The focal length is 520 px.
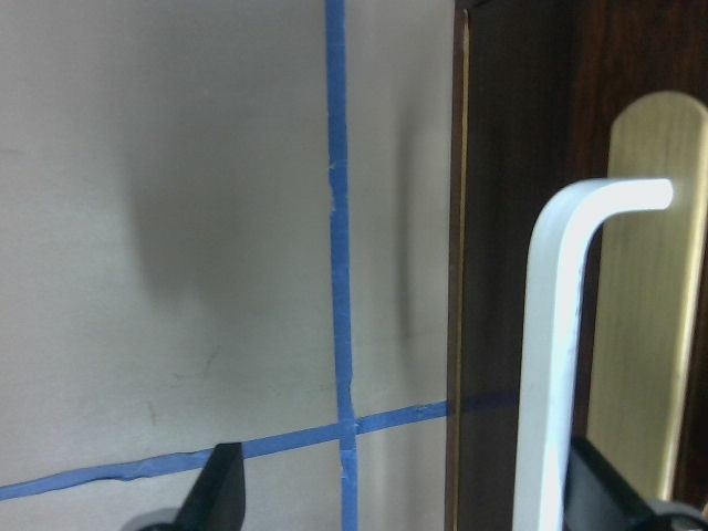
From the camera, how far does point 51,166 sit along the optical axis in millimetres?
231

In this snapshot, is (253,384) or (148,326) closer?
(148,326)

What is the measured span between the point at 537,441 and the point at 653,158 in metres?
0.091

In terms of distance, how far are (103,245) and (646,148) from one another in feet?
0.753

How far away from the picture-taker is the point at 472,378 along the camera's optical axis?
0.955ft

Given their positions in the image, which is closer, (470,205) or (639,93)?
(639,93)

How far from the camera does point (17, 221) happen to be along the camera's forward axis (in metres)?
0.232

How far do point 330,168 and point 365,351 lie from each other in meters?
0.108

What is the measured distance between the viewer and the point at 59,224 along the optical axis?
238mm

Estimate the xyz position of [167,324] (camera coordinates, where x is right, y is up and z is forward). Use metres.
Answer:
(-0.100, -0.031, 0.264)

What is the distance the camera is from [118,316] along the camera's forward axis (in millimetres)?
256

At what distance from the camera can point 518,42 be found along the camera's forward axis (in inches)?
8.77

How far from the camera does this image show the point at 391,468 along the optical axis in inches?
13.02

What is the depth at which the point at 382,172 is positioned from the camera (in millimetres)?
282

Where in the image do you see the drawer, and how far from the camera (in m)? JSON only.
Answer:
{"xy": [516, 166], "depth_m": 0.233}

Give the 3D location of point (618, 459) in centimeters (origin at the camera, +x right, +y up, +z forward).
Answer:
(8.3, -6.3, 16.8)

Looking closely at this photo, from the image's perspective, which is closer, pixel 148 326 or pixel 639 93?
pixel 639 93

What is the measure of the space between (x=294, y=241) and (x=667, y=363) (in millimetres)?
182
